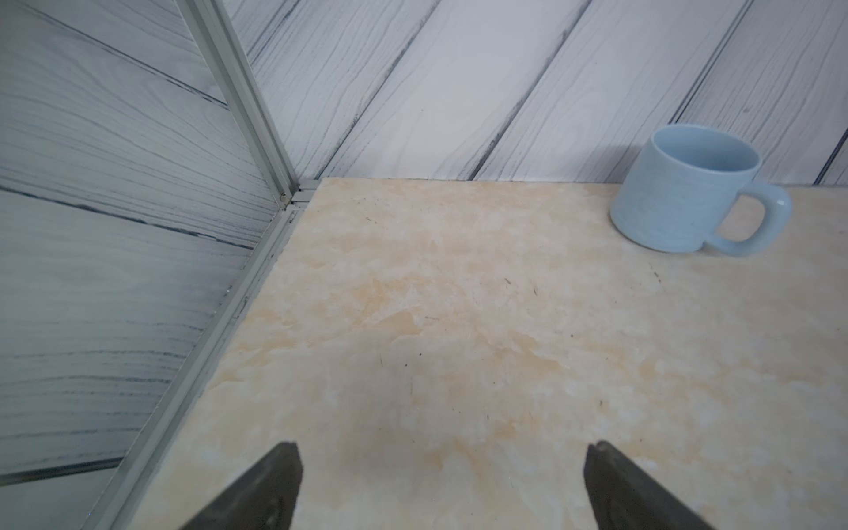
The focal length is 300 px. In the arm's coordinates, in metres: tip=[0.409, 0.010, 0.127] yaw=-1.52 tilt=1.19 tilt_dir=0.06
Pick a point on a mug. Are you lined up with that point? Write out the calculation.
Mug: at (688, 192)
Spot straight below the gripper: (438, 500)
Error right in the image ≈ 0.231 m
Error up in the image ≈ 0.207 m
Image right, in the arm's axes = (cos(yaw), sin(yaw)) = (cos(-1.52), sin(-1.52)) = (0.051, -0.999)
Image up, in the arm's axes = (-sin(yaw), cos(yaw)) = (0.999, 0.051)
Move = error right · image right + error up · image up = 0.231 · (0.051, -0.999) + 0.207 · (0.999, 0.051) = (0.219, -0.220) m
Goal = tip + move = (0.409, 0.010) + (0.219, -0.220) = (0.628, -0.210) m
Length of the move = √(0.219² + (-0.220)²) = 0.310 m
Lined up (within 0.02 m)? 0.310 ≥ 0.02, so no
